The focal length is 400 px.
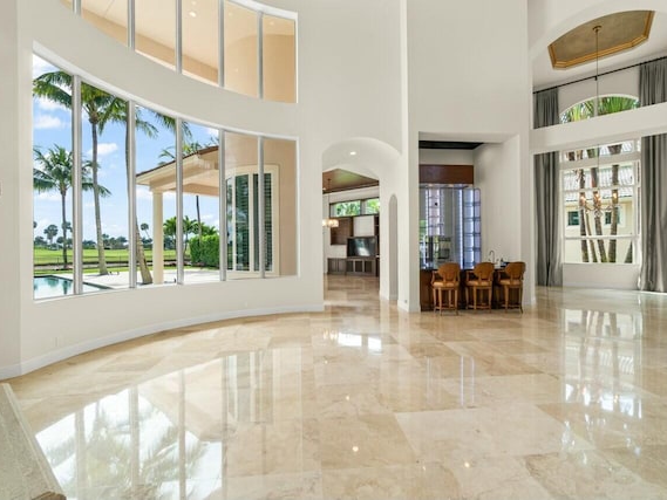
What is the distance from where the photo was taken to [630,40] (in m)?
9.90

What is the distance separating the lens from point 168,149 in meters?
6.73

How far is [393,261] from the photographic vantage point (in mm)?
10151

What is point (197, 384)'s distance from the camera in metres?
3.91

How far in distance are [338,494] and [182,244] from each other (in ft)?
18.6

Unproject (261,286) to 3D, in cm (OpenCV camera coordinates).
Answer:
(-140, 71, 780)

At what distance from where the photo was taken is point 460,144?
964cm

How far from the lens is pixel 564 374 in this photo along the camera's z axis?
161 inches

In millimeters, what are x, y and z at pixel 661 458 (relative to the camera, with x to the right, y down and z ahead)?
(2046, 1300, 2431)

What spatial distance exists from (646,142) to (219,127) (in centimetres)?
1135

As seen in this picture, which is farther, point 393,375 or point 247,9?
point 247,9

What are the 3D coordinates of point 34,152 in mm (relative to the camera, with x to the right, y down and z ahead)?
(-3448, -1123, 4647)

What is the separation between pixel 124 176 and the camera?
19.5ft

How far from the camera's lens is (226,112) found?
7.31m

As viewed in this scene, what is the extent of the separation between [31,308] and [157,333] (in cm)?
210

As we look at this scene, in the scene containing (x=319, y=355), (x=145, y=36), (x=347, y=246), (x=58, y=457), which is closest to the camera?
(x=58, y=457)

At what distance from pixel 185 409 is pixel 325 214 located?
15924mm

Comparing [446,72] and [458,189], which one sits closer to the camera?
[446,72]

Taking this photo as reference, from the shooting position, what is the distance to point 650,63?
10.8 metres

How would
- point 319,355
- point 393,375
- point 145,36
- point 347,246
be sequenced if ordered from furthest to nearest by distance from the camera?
point 347,246
point 145,36
point 319,355
point 393,375

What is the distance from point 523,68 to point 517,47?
462 millimetres

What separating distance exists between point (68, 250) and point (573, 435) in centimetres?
566
